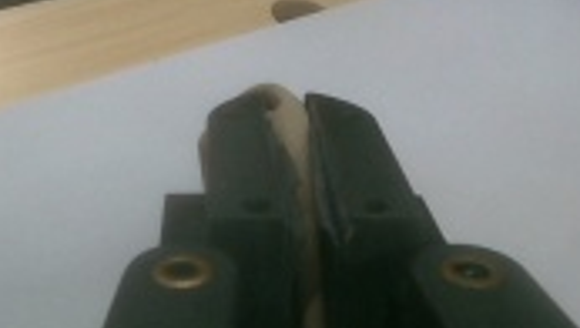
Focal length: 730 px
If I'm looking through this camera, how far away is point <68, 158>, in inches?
Approx. 13.0 in
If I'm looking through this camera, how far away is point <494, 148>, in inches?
Approx. 17.1 in
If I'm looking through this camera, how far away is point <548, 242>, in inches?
Approx. 15.3 in
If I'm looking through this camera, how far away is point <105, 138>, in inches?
Approx. 13.7 in
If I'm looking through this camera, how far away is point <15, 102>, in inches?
Approx. 14.8 in
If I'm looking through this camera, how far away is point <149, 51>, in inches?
Approx. 17.4 in
